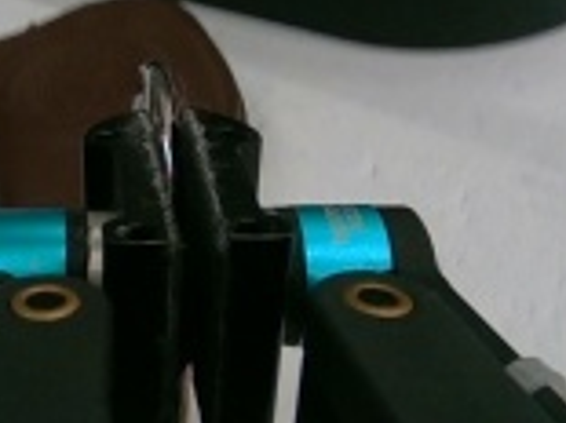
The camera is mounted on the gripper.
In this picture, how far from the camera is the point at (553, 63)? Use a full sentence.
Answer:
Along the camera's viewing axis, the point at (553, 63) is 29 cm out.
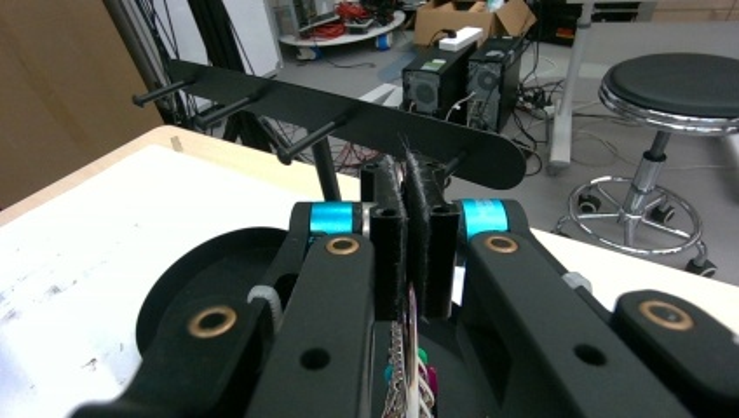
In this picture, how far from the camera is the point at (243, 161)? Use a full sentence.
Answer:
Along the camera's viewing axis, the point at (243, 161) is 54 cm out.
